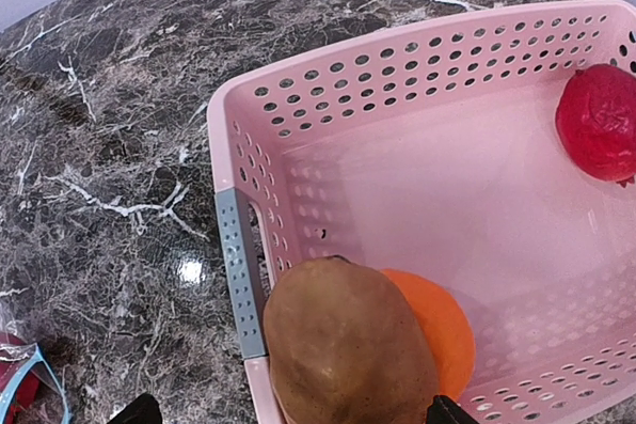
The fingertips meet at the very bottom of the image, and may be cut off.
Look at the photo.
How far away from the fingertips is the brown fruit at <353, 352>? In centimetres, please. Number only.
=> 3.0
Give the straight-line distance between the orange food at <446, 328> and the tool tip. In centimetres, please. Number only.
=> 9.4
